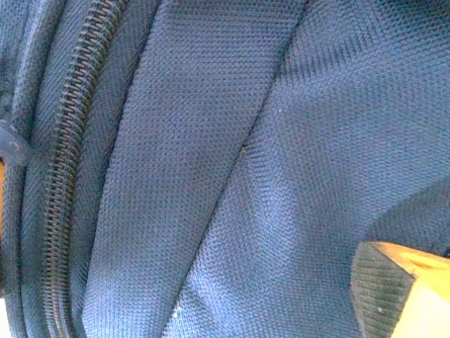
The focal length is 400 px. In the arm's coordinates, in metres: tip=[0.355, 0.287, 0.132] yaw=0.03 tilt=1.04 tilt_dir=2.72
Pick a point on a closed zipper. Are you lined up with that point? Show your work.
Closed zipper: pixel (93, 79)
Spot straight below the gripper: (188, 256)
Gap right in the picture ≈ -0.008 m
Gap up in the picture ≈ 0.043 m
Picture right, in the arm's axes = (cos(yaw), sin(yaw)) = (cos(0.03), sin(0.03)) = (1.000, 0.030)
Picture up, in the arm's axes = (-sin(yaw), cos(yaw)) = (-0.030, 1.000)
Move = gap right * picture right + gap up * picture up = -0.008 * (1.000, 0.030) + 0.043 * (-0.030, 1.000) = (-0.009, 0.043) m
Goal = tip + move = (0.355, 0.287) + (-0.009, 0.043) = (0.346, 0.330) m
Distance to move = sqrt((-0.009)^2 + 0.043^2) = 0.044 m
Lined up (within 0.02 m)? 0.044 >= 0.02, so no
